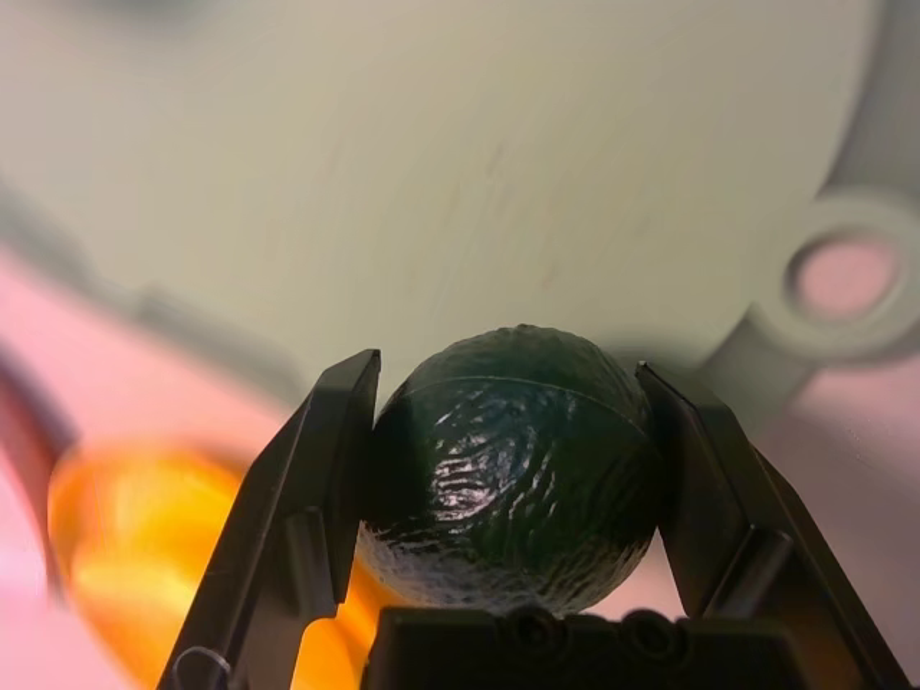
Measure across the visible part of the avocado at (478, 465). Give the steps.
Physical size ≈ 5.0 cm
Endpoints: (373, 453), (661, 487)
Apparent size = √((661 - 373)² + (487 - 453)²) = 290 px
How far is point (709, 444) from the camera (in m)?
0.09
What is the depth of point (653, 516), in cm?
9.8
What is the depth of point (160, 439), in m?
0.24
